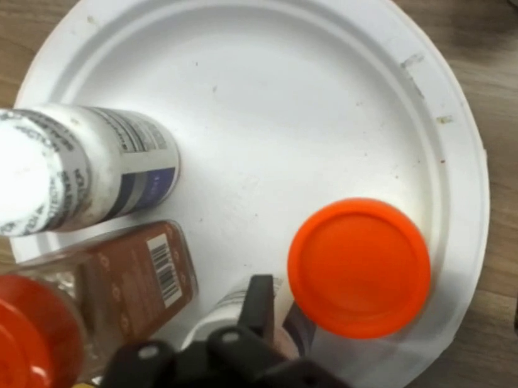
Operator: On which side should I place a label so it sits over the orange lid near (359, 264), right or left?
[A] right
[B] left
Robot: [A]
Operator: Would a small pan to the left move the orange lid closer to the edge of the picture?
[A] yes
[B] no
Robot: [A]
